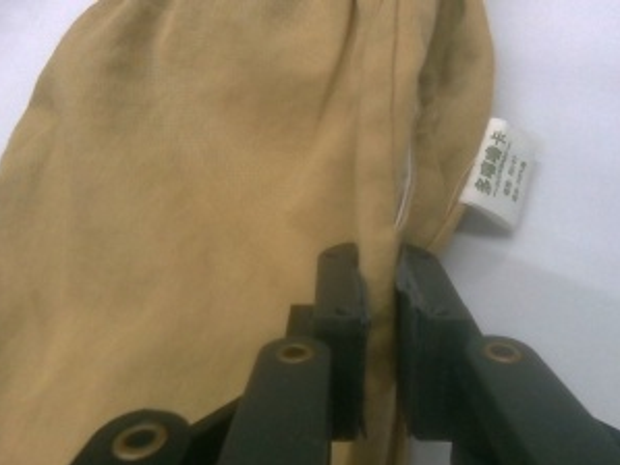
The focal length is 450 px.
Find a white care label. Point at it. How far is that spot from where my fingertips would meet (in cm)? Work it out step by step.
Where the fingertips would meet: at (368, 275), depth ≈ 11.2 cm
White care label: at (498, 171), depth ≈ 10.7 cm
Ahead = object depth − fingertip depth = 10.7 − 11.2 = -0.5 cm
Right of the fingertips ≈ 3.0 cm
Down from the fingertips ≈ -2.5 cm
Straight-line distance = √(ahead² + right² + down²) = √((-0.5)² + 3.0² + (-2.5)²) = 3.9 cm
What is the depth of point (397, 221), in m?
0.094
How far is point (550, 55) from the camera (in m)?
0.140
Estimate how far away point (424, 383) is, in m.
0.076
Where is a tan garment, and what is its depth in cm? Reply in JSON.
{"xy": [175, 208], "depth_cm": 13.5}
